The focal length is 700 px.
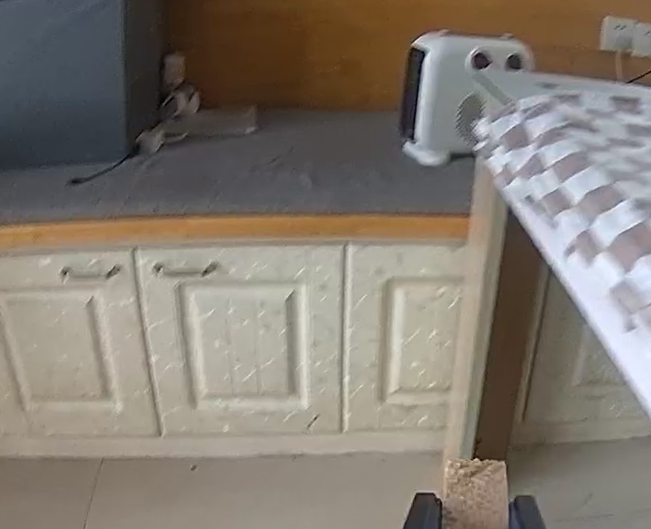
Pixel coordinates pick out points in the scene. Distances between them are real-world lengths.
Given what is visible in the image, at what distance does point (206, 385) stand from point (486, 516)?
3.750 ft

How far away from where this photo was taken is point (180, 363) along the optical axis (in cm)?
120.8

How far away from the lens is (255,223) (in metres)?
1.07

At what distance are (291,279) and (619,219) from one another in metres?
0.73

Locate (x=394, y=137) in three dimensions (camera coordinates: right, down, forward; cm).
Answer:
(13.2, -25.4, 138.2)

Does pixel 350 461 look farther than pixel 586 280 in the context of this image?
Yes

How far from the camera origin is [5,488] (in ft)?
4.00

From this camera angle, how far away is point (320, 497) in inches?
47.63

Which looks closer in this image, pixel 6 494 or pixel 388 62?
pixel 6 494

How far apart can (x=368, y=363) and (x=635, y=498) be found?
569 mm

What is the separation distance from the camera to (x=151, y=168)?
1.20 m

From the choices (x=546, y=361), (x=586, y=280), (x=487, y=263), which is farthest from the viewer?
(x=546, y=361)

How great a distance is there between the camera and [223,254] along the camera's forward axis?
1.12 m

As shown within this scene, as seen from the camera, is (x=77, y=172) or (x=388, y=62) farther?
(x=388, y=62)

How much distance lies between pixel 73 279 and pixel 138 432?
1.082 ft

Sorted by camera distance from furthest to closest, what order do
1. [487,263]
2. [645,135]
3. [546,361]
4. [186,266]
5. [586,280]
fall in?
[546,361]
[186,266]
[487,263]
[645,135]
[586,280]

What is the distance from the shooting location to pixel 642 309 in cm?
39.4

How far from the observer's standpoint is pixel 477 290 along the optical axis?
1.01 meters

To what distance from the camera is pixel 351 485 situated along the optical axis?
1.24 meters

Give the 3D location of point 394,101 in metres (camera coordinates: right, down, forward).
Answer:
(0.149, -0.376, 1.586)

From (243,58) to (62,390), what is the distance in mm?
803

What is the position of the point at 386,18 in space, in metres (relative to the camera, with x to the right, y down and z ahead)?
(0.116, -0.554, 1.506)

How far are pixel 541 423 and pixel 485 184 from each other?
1.806 feet
